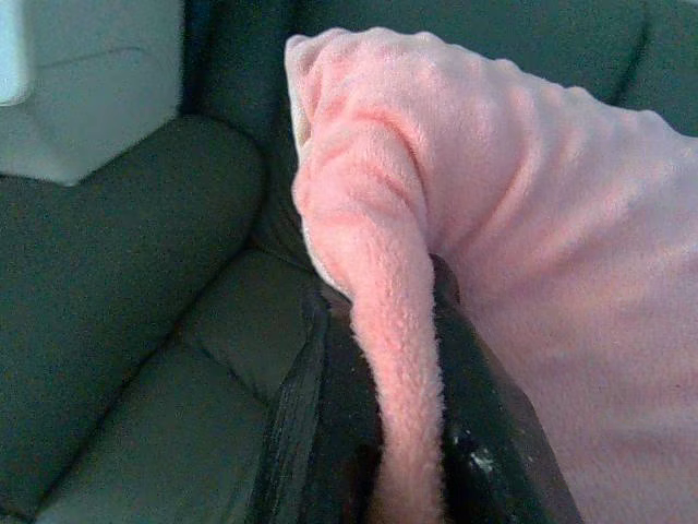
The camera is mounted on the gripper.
> From the camera's point of view, is pixel (35, 58) more than 660 millimeters away? Answer yes or no.
No
> From the camera's point of view, is pixel (63, 389) more than 100 millimeters away? Answer yes or no.
Yes
> From the camera's point of view, is pixel (93, 430) more than 800 millimeters away? Answer yes or no.
No
> From the camera's point of view, is pixel (321, 50) more than 70 millimeters away? Answer yes or no.
Yes
> From the camera's point of view, is pixel (675, 350) more than 46 millimeters away? Answer yes or no.
Yes
> From the camera's point of view, is pixel (148, 480) more than 200 millimeters away? Answer yes or no.
Yes
> Can you tell if pixel (473, 190) is more than 200 millimeters away from the camera? Answer yes or no.
No
